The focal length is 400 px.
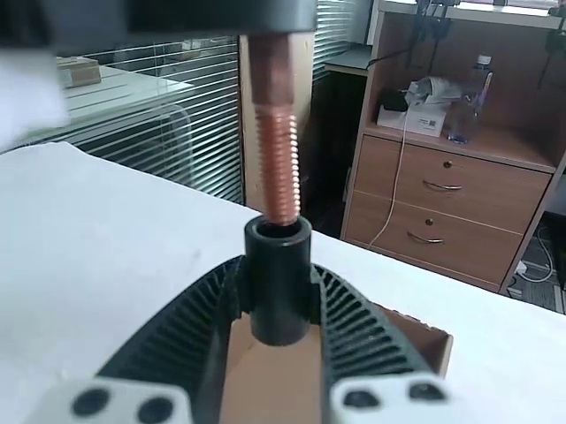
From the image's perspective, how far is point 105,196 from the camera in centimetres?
54.7

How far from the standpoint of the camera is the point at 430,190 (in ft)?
3.69

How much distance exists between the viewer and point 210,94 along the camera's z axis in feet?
3.52

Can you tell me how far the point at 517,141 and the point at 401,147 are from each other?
32.3 cm

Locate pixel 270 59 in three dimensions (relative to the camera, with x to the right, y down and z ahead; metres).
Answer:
(-0.005, -0.036, 0.094)

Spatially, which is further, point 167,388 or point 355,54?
point 355,54

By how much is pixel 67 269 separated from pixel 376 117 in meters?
0.96

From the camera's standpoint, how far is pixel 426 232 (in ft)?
3.90

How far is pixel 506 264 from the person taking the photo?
112.1 cm

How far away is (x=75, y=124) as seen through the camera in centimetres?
81.2

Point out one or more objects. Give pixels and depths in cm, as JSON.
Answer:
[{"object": "black sleeve", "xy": [279, 243], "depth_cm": 11.6}]

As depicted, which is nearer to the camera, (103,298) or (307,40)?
(103,298)

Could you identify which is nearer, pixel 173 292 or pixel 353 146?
pixel 173 292

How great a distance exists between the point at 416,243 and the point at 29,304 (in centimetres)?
105.4

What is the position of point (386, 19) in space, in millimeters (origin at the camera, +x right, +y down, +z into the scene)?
(232, -470, 977)

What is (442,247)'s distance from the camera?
3.891 ft

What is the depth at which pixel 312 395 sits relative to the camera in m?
0.31

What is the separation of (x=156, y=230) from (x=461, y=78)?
105.6 cm
